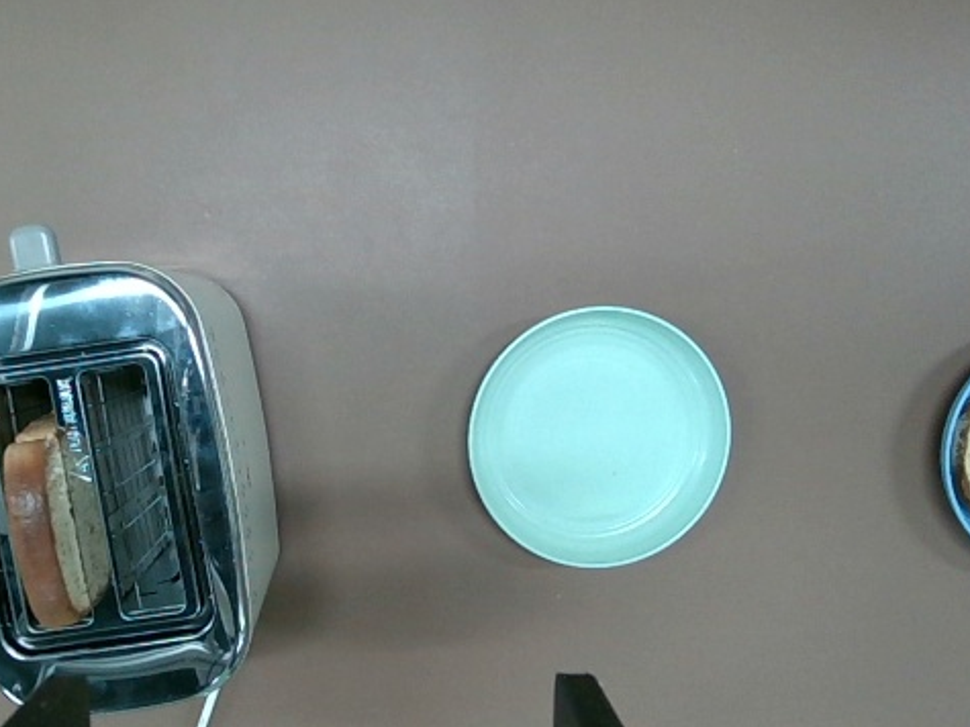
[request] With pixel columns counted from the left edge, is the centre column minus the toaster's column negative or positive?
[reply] positive
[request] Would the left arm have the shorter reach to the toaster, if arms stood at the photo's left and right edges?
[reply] yes
